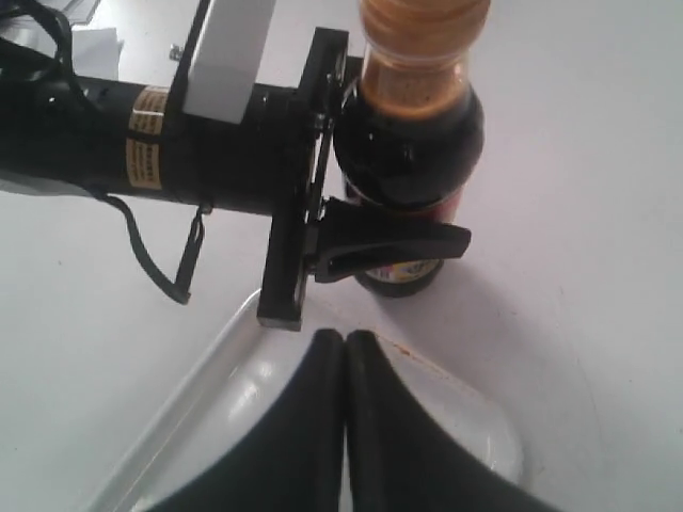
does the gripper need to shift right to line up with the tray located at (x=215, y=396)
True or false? False
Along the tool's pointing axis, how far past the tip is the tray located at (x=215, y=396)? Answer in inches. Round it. It's 7 in.
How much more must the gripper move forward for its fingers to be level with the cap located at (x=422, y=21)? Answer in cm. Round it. Roughly 6 cm ahead of the tips.
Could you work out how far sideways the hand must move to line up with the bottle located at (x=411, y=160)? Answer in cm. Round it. Looks like 3 cm to the right.
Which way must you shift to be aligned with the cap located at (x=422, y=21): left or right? Right for the cap located at (x=422, y=21).
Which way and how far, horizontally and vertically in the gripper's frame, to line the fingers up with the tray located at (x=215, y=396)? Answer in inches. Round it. You'd move 3 in to the left and 6 in down.
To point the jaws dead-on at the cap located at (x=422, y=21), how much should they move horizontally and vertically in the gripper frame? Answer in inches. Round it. The sideways and vertical offset from the gripper's axis to the cap located at (x=422, y=21) is 1 in to the right and 3 in up.
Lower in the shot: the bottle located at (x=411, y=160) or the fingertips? In the shot, the fingertips appear lower than the bottle located at (x=411, y=160).
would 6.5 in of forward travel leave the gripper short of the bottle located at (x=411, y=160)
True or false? False
